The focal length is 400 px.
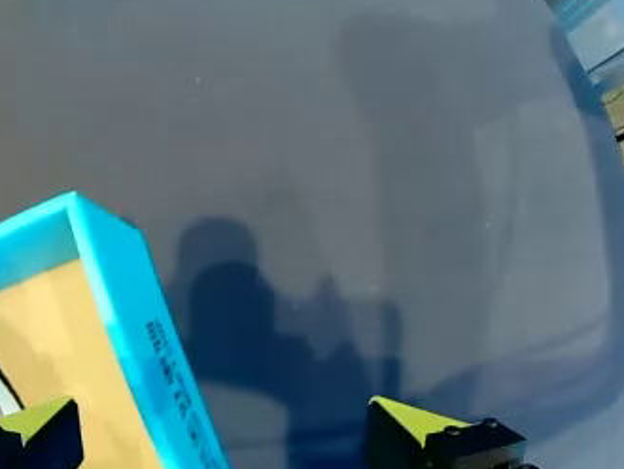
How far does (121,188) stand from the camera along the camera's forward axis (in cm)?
31.9

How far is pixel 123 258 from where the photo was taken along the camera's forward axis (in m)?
0.232

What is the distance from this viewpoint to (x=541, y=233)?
403 millimetres

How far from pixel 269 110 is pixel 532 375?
0.394 meters

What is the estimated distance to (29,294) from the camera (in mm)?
285

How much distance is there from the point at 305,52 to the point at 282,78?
41mm

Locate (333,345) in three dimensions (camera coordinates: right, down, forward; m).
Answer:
(0.021, 0.095, 0.340)

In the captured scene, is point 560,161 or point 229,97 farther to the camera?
point 560,161

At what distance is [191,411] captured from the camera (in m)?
0.258

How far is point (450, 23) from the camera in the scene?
0.417m

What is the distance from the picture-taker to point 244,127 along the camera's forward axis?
0.348 meters

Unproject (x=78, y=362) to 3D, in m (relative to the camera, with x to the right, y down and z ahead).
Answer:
(-0.197, 0.111, 0.289)

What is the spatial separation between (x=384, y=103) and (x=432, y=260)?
6.20 inches

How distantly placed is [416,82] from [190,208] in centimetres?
26.6

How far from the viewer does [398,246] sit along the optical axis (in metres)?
0.363

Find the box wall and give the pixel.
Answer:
(174, 396)

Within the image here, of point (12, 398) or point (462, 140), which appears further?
point (462, 140)

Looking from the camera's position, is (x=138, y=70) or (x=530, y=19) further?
(x=530, y=19)
